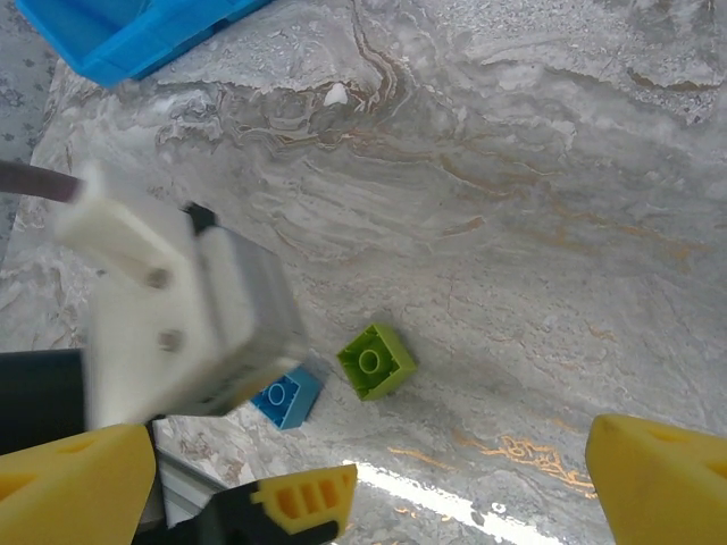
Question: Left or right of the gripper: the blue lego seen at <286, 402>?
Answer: left

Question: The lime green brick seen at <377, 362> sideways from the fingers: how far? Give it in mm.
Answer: 7mm right

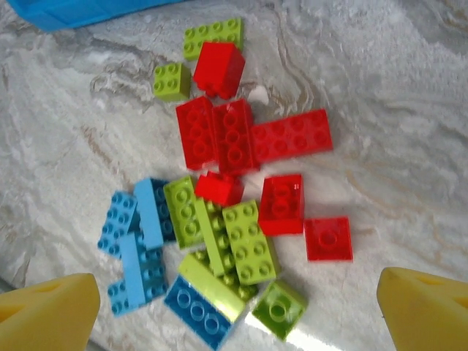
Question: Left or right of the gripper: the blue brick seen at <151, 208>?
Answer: left

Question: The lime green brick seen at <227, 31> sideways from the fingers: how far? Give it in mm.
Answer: 8mm left

